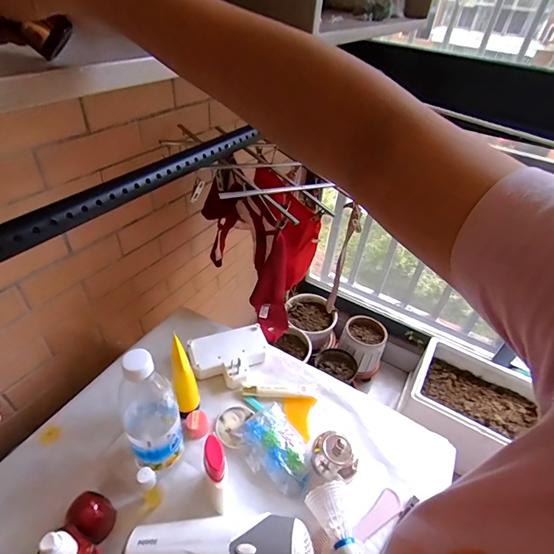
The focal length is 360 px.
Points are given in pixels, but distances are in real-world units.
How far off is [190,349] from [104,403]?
6.11 inches

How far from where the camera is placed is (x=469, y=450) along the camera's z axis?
3.895ft

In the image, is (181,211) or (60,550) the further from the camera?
(181,211)

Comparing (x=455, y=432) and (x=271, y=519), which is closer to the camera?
(x=271, y=519)

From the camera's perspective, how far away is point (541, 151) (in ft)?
3.699

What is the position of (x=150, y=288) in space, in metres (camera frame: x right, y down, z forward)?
(-0.324, 0.028, 0.910)

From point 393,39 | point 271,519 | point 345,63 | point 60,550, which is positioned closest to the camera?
point 345,63

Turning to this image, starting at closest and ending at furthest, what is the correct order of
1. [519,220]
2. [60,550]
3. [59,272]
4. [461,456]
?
1. [519,220]
2. [60,550]
3. [59,272]
4. [461,456]

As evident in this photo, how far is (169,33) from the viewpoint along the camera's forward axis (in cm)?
22.8

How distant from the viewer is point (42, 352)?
705 millimetres

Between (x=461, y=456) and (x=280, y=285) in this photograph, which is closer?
(x=280, y=285)

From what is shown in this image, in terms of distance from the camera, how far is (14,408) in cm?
70.7

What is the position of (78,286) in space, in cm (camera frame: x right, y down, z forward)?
(-40.2, 1.9, 72.1)

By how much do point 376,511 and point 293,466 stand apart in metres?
0.129

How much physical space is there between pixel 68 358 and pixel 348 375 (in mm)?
1082

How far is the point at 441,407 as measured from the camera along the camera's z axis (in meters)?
1.274

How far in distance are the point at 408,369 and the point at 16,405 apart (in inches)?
61.63

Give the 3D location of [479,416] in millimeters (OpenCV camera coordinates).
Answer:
(756, 524, 1334)

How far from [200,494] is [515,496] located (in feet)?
1.416

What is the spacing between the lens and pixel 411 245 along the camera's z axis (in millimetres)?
245

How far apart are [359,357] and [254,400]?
105.9 cm

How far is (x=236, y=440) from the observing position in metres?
0.537

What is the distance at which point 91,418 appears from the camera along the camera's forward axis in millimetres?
547
